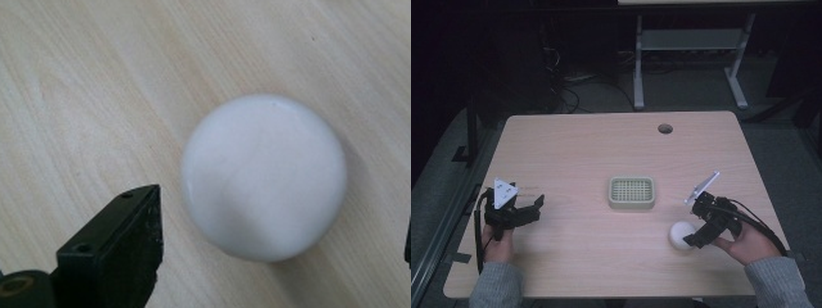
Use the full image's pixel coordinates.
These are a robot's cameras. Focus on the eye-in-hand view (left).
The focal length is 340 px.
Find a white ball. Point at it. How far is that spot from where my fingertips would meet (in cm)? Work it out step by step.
Where the fingertips would meet: pixel (277, 206), depth ≈ 11.2 cm
White ball: pixel (264, 185), depth ≈ 12.5 cm
Ahead = object depth - fingertip depth = 12.5 - 11.2 = 1.3 cm
Right of the fingertips ≈ -0.4 cm
Down from the fingertips ≈ -0.7 cm
Straight-line distance = √(ahead² + right² + down²) = √(1.3² + (-0.4)² + (-0.7)²) = 1.5 cm
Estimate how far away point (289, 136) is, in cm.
12.6
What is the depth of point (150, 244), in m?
0.089
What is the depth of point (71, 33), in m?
0.166
